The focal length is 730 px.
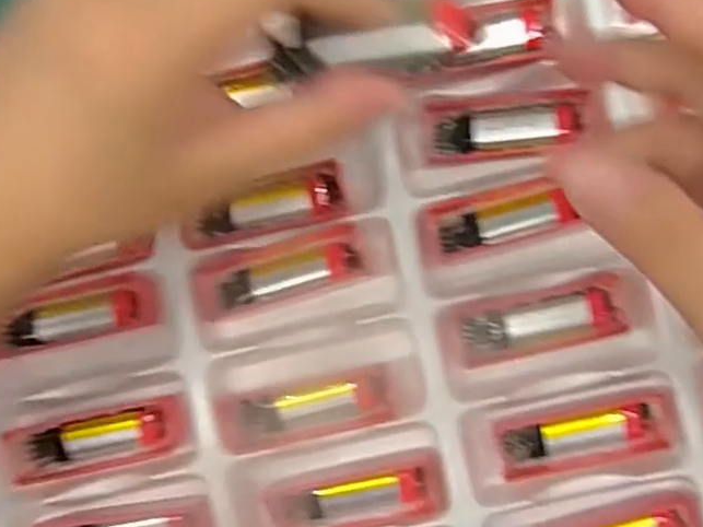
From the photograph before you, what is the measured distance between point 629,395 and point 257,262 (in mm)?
185

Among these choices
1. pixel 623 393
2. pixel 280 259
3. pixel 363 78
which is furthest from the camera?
pixel 280 259

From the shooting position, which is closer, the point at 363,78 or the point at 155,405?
the point at 363,78

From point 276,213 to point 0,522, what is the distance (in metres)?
0.197

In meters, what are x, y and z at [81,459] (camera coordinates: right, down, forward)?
(-0.128, 0.095, 0.370)

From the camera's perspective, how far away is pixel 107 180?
0.702 feet

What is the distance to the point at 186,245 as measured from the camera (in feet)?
1.179

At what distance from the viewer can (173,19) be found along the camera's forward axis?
0.624 ft

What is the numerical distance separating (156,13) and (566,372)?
0.755 feet

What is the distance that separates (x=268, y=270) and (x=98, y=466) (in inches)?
4.96

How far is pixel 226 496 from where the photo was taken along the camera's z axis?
348 mm

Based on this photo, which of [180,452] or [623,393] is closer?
[623,393]

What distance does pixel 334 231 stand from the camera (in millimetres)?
354

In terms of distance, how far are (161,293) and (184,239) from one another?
0.098ft

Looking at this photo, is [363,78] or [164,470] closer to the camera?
[363,78]

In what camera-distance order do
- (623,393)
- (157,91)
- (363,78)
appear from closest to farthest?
(157,91)
(363,78)
(623,393)

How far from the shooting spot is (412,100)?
35.6 centimetres

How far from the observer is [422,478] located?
13.18 inches

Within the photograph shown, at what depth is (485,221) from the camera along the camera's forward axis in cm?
34.1

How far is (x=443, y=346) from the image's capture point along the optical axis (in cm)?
34.1

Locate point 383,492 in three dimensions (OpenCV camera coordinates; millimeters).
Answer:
(15, 108, 339)

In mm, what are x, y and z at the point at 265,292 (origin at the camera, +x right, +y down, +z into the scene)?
(-40, 14, 357)

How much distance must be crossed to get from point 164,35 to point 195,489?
0.766 ft
